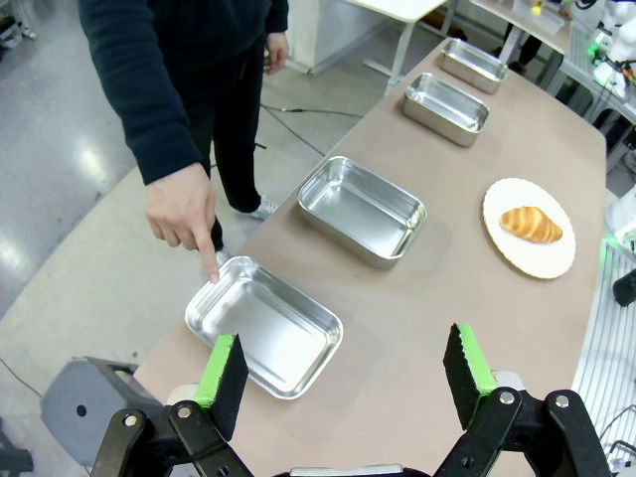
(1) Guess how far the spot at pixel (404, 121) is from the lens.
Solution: The camera is 72.7 centimetres from the spot at pixel (404, 121).
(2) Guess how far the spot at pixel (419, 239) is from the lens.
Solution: The camera is 58.8 centimetres from the spot at pixel (419, 239).
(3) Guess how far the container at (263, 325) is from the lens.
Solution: The camera is 48.9 centimetres from the container at (263, 325).
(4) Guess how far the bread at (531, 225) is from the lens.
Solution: The camera is 58.1 centimetres from the bread at (531, 225).
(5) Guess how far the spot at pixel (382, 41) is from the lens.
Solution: The camera is 246.5 centimetres from the spot at pixel (382, 41).
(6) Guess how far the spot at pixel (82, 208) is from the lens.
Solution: The camera is 157.6 centimetres from the spot at pixel (82, 208).
